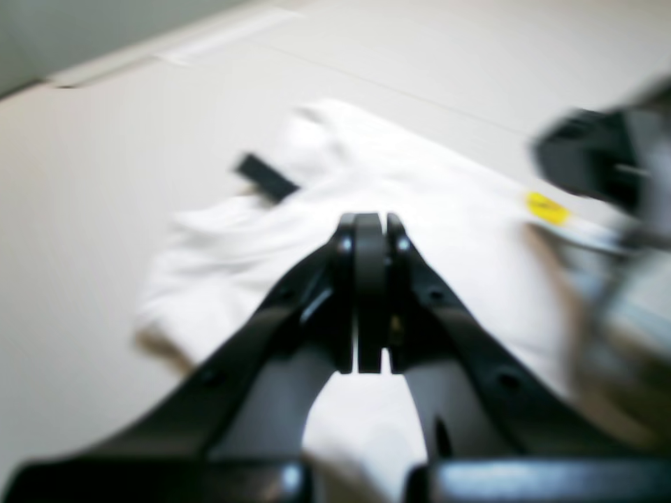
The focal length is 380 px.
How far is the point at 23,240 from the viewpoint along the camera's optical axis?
0.306m

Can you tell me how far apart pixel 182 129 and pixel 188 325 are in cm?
22.5

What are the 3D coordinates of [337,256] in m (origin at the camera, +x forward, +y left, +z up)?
(0.101, -0.001, -0.001)

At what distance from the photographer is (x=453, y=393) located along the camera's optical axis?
0.224 feet

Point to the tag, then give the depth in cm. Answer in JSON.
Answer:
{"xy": [265, 177], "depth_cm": 29.7}

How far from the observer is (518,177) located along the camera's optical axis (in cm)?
25.9

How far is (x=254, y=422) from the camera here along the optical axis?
6.4 centimetres

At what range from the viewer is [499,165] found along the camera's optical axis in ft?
0.881

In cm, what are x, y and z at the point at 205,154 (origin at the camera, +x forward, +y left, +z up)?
(34.3, 11.2, 8.4)

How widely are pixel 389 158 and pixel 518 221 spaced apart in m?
0.108

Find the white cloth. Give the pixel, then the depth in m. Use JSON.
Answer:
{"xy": [443, 230], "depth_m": 0.241}

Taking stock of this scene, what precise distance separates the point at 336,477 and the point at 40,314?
21.6 centimetres

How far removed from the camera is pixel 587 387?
0.557ft

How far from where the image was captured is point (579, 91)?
305 millimetres

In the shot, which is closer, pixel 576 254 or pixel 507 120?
pixel 576 254

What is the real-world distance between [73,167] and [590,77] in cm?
46.9

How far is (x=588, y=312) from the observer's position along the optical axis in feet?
0.627

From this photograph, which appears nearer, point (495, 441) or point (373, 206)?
point (495, 441)

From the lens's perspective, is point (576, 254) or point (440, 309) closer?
point (440, 309)
